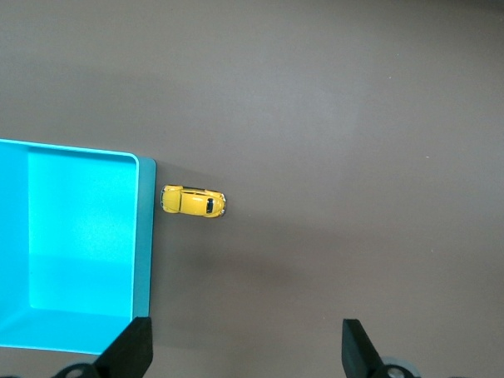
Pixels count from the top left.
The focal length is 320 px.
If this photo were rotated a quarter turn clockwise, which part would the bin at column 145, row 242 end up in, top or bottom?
Top
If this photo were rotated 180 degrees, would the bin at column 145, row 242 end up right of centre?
Yes
